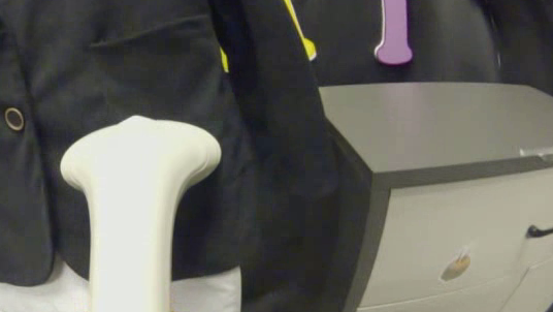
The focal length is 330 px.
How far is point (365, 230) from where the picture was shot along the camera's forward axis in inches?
10.51

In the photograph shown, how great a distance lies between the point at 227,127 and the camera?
272 millimetres

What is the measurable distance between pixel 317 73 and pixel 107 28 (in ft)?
1.919

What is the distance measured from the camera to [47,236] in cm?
24.0

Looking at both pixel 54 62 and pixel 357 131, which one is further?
pixel 357 131

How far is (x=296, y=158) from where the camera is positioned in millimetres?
300

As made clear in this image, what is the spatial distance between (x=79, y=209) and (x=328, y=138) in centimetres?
23.3

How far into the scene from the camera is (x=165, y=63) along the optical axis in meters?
0.244

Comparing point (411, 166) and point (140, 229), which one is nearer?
point (140, 229)

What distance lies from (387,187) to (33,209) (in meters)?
0.307

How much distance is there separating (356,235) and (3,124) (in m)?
0.337

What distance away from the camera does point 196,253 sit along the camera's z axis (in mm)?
273

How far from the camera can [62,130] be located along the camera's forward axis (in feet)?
0.773

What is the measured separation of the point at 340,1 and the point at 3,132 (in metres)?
0.745

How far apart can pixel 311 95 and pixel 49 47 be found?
225mm

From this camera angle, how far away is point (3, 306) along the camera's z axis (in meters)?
0.261

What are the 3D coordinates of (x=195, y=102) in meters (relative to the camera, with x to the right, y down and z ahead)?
(-0.063, -0.049, 0.258)

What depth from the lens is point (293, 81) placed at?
280 mm

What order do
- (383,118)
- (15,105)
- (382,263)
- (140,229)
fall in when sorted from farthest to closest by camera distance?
(383,118), (382,263), (15,105), (140,229)

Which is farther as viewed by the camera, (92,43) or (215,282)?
(215,282)

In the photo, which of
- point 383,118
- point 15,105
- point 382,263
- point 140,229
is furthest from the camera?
point 383,118

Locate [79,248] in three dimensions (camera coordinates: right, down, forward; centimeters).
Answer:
(-17.6, 9.9, 25.6)

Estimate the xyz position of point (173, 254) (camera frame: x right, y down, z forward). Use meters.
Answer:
(-0.086, 0.099, 0.268)
